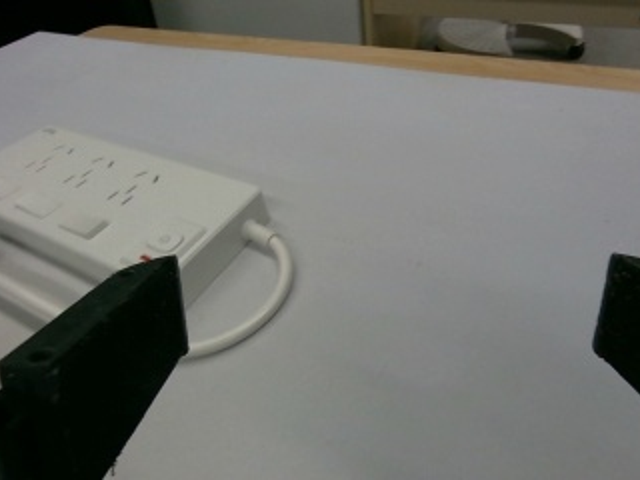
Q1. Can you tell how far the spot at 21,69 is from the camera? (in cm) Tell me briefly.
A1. That's 52.1 centimeters.

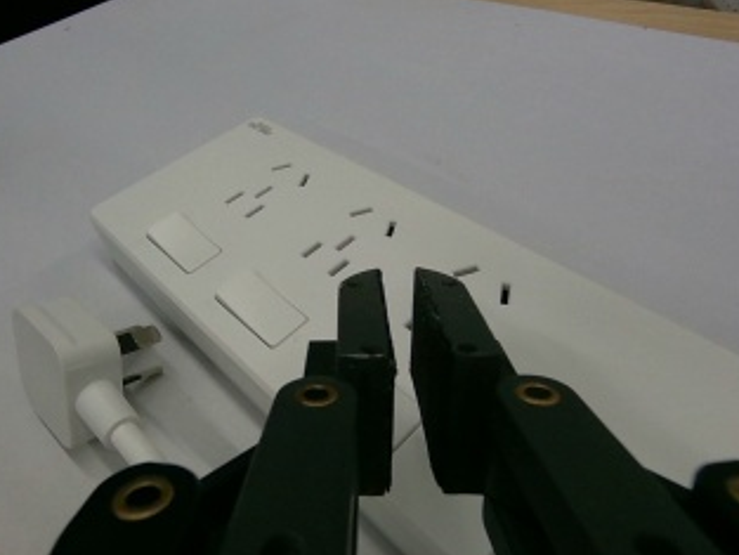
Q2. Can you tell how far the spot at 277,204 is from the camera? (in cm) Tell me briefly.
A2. That's 18.2 centimeters.

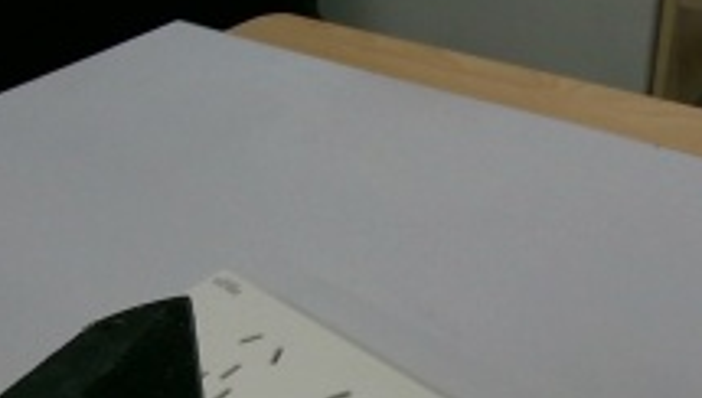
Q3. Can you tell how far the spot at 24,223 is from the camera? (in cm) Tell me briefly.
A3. That's 38.1 centimeters.

